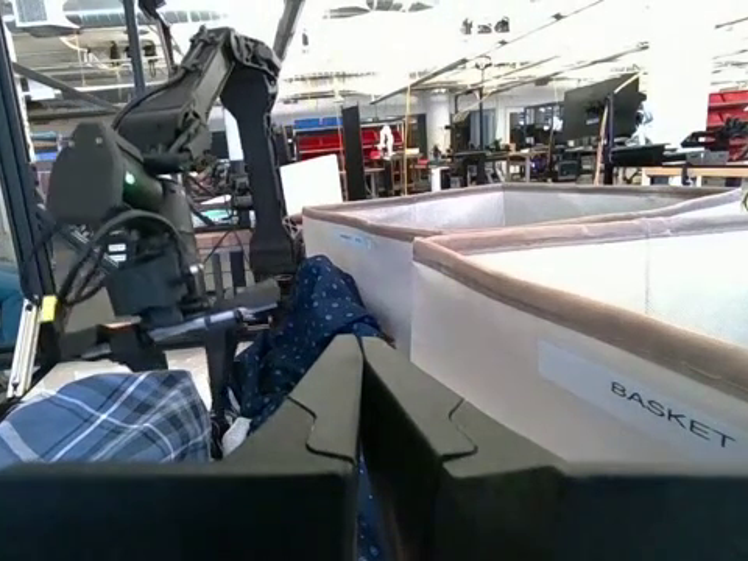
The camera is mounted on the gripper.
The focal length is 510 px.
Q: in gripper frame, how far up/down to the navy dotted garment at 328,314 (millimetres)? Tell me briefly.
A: You'd move 105 mm down.
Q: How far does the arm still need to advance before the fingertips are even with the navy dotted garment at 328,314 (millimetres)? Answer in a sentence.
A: For the fingertips to be even with the navy dotted garment at 328,314, the arm must advance 261 mm.
